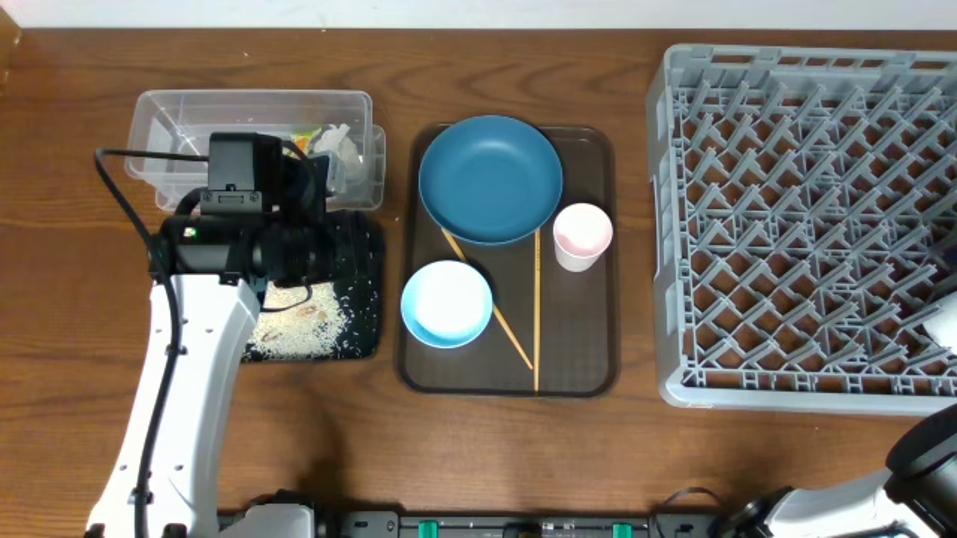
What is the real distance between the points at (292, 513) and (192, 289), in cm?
29.9
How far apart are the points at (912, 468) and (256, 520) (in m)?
0.54
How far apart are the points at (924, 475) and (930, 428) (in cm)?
4.0
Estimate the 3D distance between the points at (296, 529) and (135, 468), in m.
0.27
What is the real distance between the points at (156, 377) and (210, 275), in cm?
7.9
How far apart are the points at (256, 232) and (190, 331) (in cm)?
9.4
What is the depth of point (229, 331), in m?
0.48
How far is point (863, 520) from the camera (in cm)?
54.6
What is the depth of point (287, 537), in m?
0.63
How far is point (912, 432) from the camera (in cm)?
50.7
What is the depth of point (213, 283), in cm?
48.0
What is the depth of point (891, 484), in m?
0.49
